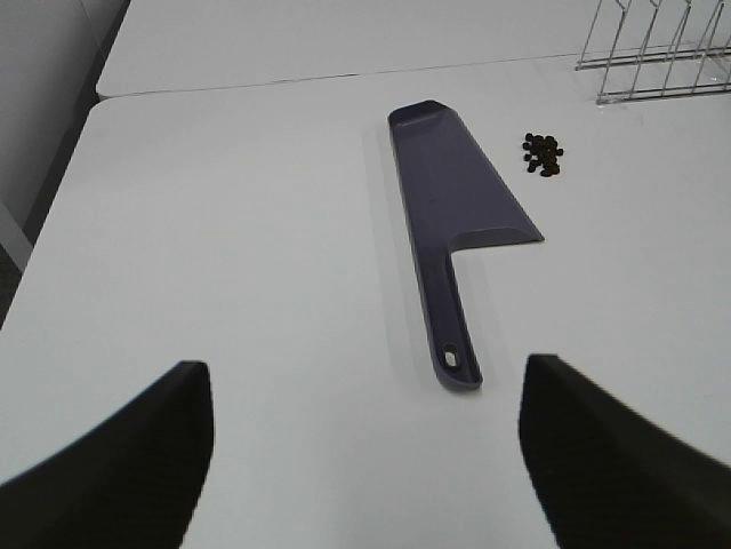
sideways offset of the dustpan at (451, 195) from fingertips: Right 8.8 cm.
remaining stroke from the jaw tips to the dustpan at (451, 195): 40.4 cm.
